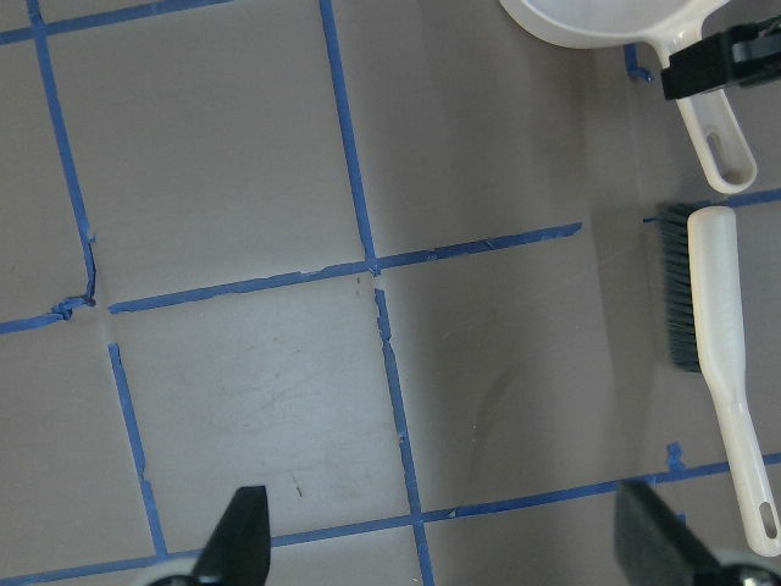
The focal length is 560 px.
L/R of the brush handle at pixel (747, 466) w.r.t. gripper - Right.
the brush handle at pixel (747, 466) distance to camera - 45 cm.
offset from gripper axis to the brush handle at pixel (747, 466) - 27 cm right and 11 cm down.
